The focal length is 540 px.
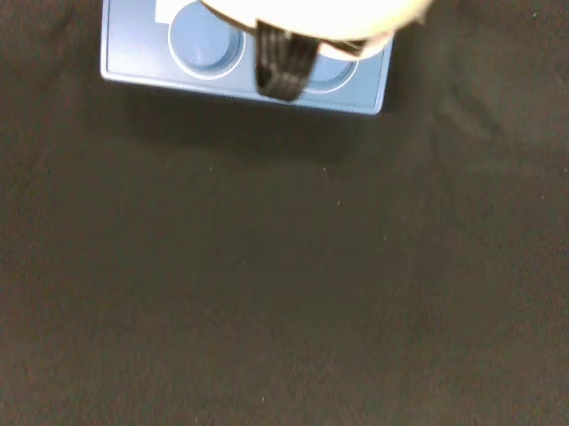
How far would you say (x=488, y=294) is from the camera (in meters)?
0.32

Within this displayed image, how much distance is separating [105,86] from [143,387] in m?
0.18

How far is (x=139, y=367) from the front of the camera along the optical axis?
12.09 inches

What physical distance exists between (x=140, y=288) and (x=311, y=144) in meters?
0.13

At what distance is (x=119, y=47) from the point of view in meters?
0.31

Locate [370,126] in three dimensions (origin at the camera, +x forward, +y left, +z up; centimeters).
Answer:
(33.1, -5.1, 5.3)

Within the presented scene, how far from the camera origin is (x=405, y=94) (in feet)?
1.10

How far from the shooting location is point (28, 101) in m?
0.33

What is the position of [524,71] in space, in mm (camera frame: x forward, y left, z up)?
(337, -146, 88)

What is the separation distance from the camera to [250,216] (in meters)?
0.32

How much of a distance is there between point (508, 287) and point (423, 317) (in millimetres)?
53

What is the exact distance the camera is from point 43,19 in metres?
0.34

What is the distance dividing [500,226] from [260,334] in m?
0.15

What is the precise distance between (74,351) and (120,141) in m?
0.12

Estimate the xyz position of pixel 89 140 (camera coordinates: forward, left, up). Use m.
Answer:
(0.327, 0.118, 0.044)

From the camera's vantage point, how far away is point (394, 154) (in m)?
0.33

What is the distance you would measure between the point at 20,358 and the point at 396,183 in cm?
23.8

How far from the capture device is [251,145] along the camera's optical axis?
327mm

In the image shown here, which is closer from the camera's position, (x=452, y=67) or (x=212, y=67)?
(x=212, y=67)
